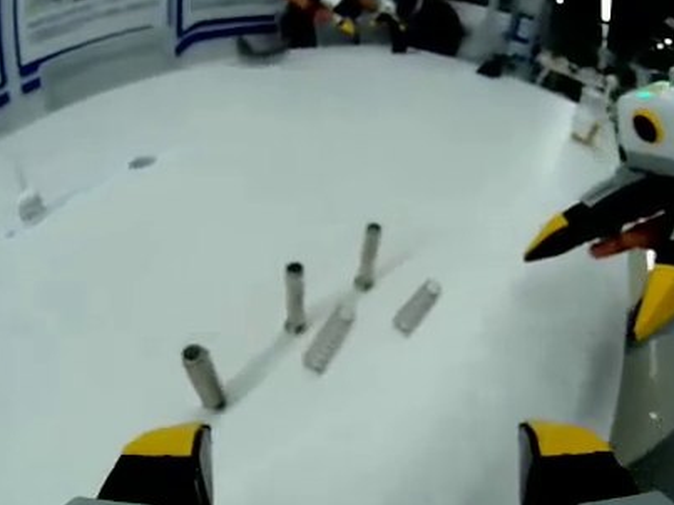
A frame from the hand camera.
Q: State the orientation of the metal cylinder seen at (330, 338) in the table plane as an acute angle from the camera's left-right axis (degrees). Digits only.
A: 66
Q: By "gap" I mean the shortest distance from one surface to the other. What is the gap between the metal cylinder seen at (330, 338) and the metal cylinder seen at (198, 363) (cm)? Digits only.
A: 5.7
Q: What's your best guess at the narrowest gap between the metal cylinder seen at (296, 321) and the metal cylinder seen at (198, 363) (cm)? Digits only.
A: 6.6
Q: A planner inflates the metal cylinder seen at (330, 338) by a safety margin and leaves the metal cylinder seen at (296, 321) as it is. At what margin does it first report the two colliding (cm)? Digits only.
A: 1.0
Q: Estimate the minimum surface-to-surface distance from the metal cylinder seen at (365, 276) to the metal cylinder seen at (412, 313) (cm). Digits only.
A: 3.3
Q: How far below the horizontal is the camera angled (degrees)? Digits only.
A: 40
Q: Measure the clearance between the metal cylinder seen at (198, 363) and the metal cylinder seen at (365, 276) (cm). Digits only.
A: 13.4
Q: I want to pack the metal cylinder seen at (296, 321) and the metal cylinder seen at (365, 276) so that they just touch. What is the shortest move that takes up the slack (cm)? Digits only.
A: 5.6
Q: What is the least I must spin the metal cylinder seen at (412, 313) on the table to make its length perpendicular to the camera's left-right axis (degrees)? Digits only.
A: 36
